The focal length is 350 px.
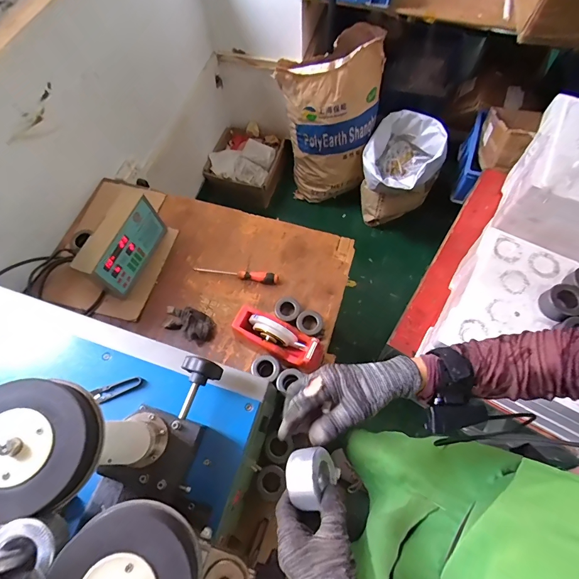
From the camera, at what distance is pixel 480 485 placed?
1.396 feet

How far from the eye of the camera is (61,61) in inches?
33.17

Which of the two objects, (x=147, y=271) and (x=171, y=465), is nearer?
(x=171, y=465)

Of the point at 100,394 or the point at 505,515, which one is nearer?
the point at 505,515

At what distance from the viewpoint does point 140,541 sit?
33.0cm

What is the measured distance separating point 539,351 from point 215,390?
465 millimetres

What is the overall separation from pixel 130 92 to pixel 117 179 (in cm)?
31.3

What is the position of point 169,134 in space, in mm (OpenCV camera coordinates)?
(-467, -601, 1350)

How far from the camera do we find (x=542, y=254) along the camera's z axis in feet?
2.25

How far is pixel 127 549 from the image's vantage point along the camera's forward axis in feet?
1.07

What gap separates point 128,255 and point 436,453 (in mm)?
762

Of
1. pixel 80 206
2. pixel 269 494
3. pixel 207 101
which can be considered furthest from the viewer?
pixel 207 101

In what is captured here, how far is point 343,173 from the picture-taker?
153.2 centimetres

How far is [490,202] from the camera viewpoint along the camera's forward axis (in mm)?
922

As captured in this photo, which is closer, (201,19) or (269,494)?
(269,494)

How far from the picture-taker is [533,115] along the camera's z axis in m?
1.33

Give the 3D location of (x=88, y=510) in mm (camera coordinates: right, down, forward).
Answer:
(-283, 311, 490)

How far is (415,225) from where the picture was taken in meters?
1.65

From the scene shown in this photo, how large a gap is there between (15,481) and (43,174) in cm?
77.4

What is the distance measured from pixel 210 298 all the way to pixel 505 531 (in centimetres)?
73.3

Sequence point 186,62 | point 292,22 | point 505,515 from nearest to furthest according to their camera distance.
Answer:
1. point 505,515
2. point 292,22
3. point 186,62

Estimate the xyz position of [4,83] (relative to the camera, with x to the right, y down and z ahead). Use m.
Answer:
(-0.594, -0.428, 0.724)

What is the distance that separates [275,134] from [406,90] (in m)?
0.68
